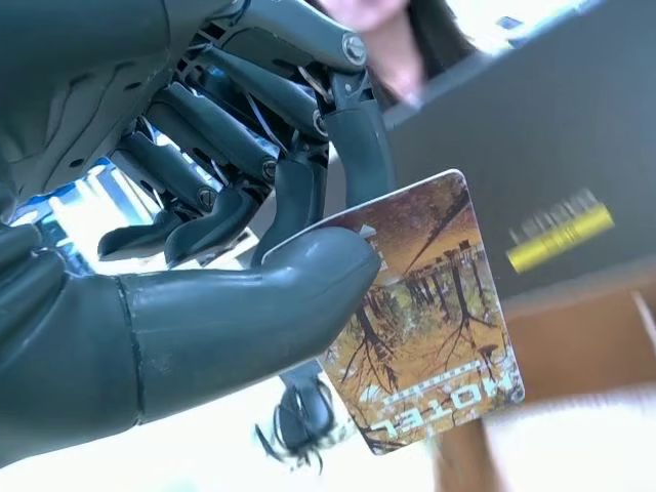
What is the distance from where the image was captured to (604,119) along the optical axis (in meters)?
0.267

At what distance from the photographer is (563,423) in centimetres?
19.6

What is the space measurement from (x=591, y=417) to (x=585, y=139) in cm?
16.9

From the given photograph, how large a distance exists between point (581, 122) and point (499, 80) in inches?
2.41

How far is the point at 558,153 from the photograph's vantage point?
0.273m

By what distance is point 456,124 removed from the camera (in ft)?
0.860

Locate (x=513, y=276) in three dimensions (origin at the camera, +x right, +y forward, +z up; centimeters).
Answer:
(13.2, 31.0, -2.2)

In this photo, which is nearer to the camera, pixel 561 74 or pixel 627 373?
pixel 627 373

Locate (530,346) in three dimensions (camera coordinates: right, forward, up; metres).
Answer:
(0.087, 0.187, -0.044)

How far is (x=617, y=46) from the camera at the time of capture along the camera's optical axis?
0.823 feet

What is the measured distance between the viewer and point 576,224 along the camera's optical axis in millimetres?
295

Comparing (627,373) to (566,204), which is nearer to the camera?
(627,373)

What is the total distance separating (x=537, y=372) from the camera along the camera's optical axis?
0.190 metres

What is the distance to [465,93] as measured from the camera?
0.255 m

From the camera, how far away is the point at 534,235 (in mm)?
297

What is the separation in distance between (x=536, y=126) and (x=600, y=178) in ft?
0.197

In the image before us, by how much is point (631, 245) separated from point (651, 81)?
109 millimetres

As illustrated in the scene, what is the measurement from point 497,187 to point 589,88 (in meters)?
0.077

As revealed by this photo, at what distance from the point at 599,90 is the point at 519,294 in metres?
0.143

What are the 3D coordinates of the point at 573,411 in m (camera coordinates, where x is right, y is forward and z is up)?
(0.110, 0.193, -0.074)
